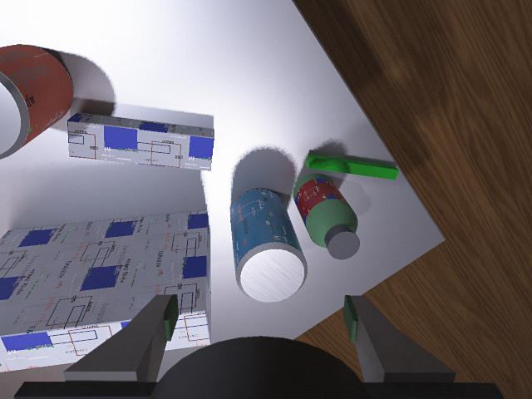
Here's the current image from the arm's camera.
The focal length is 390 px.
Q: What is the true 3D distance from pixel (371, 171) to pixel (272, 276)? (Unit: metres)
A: 0.176 m
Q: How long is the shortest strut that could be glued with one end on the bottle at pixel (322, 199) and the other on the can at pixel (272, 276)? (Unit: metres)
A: 0.012 m
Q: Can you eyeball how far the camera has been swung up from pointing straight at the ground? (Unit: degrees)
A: 27°
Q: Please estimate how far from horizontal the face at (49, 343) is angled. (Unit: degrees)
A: 0°
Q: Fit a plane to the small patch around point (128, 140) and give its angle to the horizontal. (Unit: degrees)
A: 0°
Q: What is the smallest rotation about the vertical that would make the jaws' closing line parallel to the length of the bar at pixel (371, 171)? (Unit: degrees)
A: 10°
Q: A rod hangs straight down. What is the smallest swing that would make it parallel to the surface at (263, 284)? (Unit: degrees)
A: 90°
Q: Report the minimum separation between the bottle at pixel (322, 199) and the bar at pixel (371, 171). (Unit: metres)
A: 0.009 m
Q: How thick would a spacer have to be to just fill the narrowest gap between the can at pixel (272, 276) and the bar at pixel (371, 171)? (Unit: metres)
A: 0.047 m
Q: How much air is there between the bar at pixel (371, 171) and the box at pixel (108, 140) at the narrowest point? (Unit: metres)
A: 0.105 m
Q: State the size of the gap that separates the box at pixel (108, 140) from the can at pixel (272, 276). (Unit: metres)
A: 0.052 m
